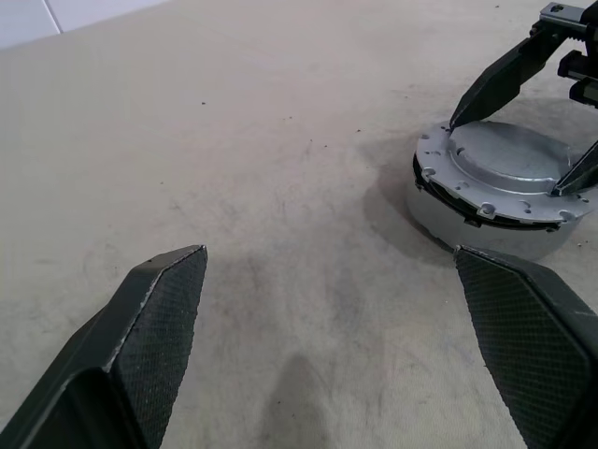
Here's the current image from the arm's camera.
Input: The pale grey round motor housing @ (495,229) — depth? Round it.
Output: I'd estimate 17cm.
Input: Using depth, how far is the lid @ (505,172) from the pale grey round motor housing @ (495,229)? Round it.
Output: ~3cm
Input: Of the lid @ (505,172) and the spot at pixel (332,179), which one is farther from the camera?
Output: The farther one is the spot at pixel (332,179).
Input: Camera-to-spot at pixel (331,218) range? Round it.
Output: Depth: 22cm.
Input: Please tell me the depth of the spot at pixel (226,269) as seen from the camera. Round it.
Output: 20cm or so.
